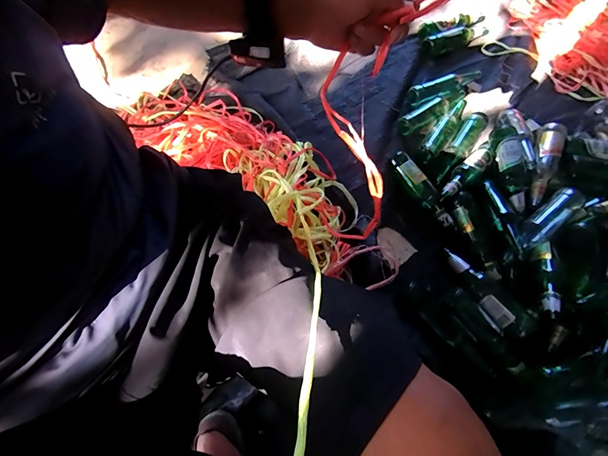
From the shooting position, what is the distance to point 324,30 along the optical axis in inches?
16.04

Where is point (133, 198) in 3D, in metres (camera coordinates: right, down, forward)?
(-0.168, -0.029, 0.306)

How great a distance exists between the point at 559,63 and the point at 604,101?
20.6cm

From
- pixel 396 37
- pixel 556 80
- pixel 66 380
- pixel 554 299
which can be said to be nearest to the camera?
pixel 66 380

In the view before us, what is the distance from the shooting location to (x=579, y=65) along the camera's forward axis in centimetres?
112.2

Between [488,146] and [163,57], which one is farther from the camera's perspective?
[163,57]

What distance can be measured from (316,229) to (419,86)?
644mm

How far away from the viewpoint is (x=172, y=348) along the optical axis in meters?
0.293

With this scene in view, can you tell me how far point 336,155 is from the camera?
0.989m

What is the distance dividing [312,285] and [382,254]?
1.514ft

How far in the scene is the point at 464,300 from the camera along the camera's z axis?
0.749 m

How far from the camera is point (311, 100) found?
1.057 m

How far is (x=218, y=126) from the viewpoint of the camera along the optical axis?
87.8 centimetres

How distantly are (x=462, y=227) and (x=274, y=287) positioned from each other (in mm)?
706

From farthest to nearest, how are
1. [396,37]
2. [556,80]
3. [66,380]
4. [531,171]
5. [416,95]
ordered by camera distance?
[556,80] → [416,95] → [531,171] → [396,37] → [66,380]

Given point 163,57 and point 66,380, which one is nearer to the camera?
point 66,380

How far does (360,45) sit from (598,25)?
139.7cm

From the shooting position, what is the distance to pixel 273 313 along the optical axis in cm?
29.2

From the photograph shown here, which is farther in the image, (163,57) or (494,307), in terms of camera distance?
(163,57)

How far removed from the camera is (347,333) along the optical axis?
0.902ft

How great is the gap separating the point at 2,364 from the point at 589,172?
3.926 ft

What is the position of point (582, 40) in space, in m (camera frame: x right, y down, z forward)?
(1.016, -0.682, 1.135)

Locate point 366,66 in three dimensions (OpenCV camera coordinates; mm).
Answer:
(226, -582, 1121)
